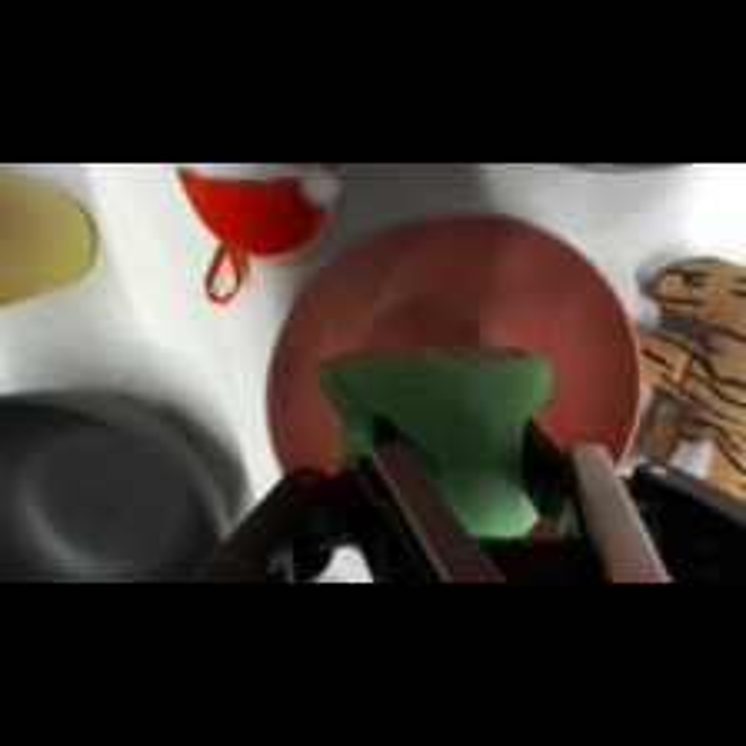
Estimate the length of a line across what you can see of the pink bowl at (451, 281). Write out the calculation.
Real span ≈ 16.0 cm
Edges: (278, 347), (635, 334)
Apparent span = √((635 − 278)² + (347 − 334)²) = 357 px
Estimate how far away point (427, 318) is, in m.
0.232
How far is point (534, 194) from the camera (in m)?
0.222
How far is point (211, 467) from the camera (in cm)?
25.6
